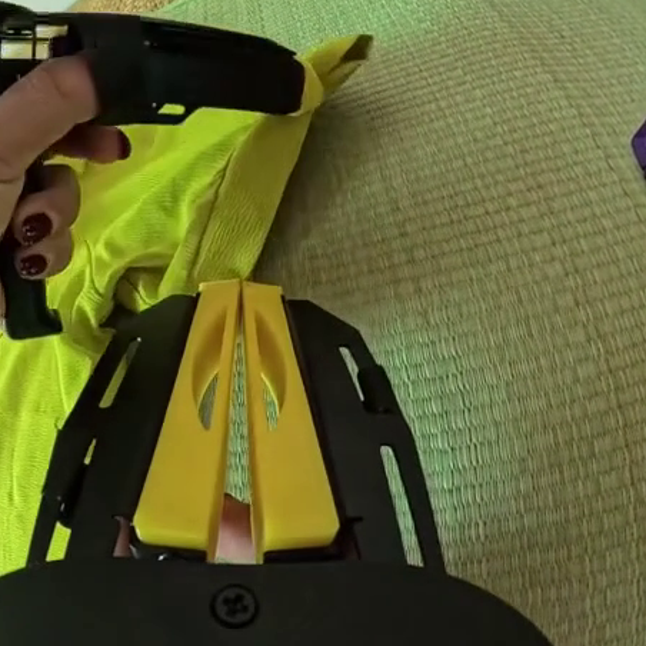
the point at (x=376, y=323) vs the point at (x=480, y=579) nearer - the point at (x=480, y=579)
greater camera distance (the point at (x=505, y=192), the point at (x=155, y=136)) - the point at (x=155, y=136)
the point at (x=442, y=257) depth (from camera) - 6.9 in
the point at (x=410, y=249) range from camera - 7.1 in
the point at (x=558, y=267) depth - 6.2 in
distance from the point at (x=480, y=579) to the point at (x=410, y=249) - 5.5 in
